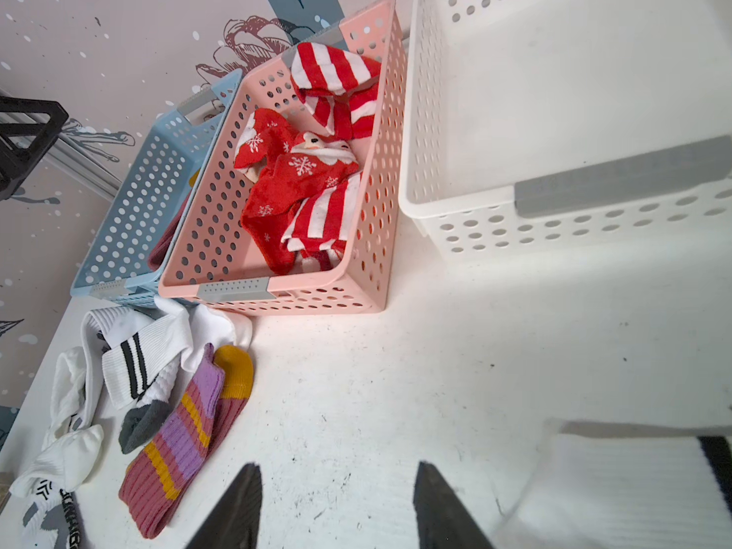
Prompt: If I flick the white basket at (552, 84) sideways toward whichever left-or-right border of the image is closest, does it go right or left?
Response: Right.

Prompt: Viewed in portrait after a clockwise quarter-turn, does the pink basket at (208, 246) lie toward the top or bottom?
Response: Top.

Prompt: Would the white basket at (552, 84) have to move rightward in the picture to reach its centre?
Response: No.

